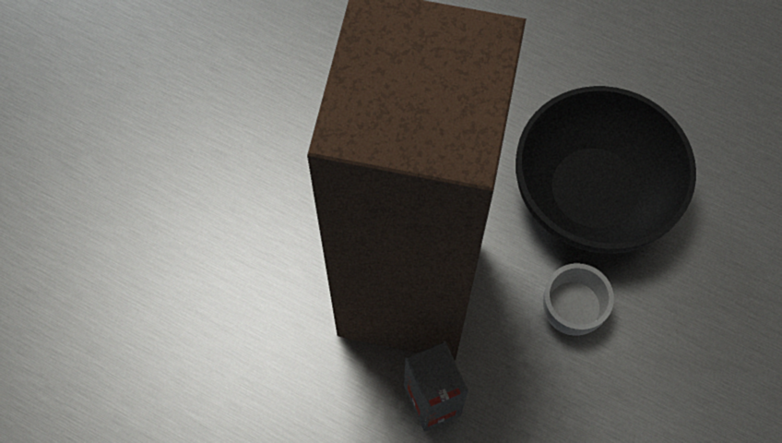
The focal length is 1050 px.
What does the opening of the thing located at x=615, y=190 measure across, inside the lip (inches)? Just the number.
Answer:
3.2
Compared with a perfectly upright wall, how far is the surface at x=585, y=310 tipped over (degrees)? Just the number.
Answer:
90
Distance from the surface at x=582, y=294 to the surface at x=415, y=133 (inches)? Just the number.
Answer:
8.6
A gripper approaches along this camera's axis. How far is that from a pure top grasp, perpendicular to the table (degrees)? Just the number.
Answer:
22
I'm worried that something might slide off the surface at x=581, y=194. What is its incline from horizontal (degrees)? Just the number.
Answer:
0
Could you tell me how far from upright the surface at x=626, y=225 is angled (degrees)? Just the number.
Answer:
58
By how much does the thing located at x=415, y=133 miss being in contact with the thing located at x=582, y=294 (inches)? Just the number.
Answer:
1.4
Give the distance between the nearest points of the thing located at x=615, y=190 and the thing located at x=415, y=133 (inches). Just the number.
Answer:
0.9
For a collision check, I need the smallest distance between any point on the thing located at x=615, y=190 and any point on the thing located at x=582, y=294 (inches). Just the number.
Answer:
0.3
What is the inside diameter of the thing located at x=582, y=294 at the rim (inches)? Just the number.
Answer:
1.1
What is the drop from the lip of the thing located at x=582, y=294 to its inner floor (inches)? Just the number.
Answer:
0.6
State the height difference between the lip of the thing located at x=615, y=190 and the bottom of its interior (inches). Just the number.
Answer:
1.1
